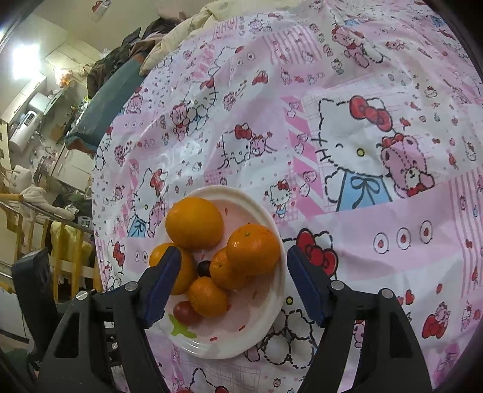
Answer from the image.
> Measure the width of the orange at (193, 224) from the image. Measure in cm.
6.3 cm
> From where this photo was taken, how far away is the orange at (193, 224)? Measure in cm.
18.2 cm
